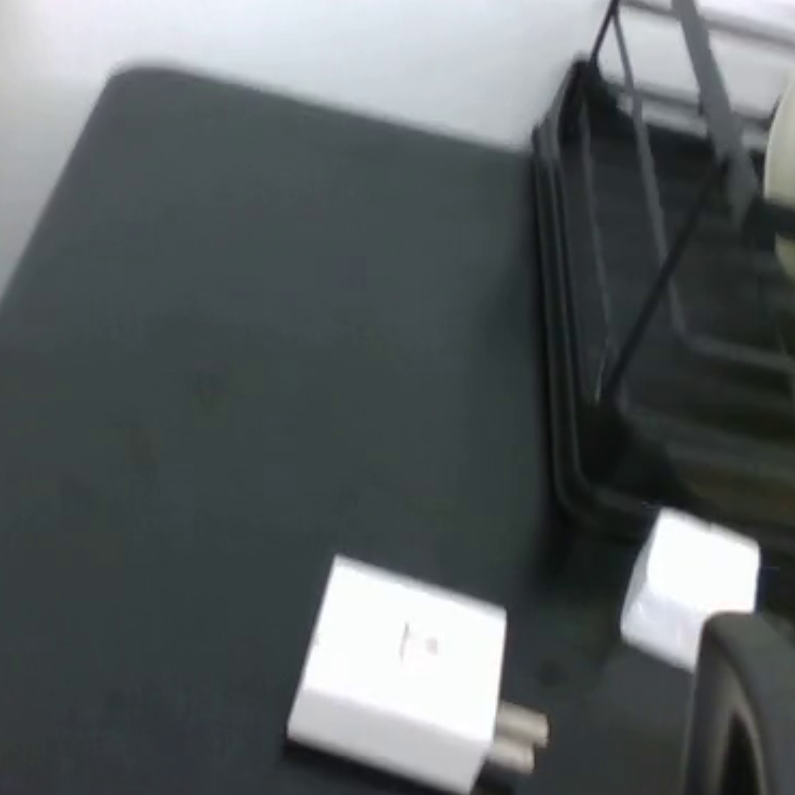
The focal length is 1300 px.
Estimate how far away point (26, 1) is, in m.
0.707
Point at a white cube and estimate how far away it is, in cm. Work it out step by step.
Position in the image: (690, 587)
Edge pixels: (663, 659), (719, 528)
Size in pixels = √((719 - 663)² + (659 - 528)²) = 142 px
True size ≈ 4.9 cm
Distance from the camera = focal length · true size / size in pixels = 1300 · 4.9 / 142 = 44.9 cm
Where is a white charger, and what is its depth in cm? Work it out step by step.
Position in the image: (403, 675)
Edge pixels: (309, 646), (545, 722)
Size in pixels = √((545 - 309)² + (722 - 646)²) = 248 px
True size ≈ 7.4 cm
Distance from the camera = focal length · true size / size in pixels = 1300 · 7.4 / 248 = 38.8 cm
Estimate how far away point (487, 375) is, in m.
0.530
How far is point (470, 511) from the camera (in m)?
0.460
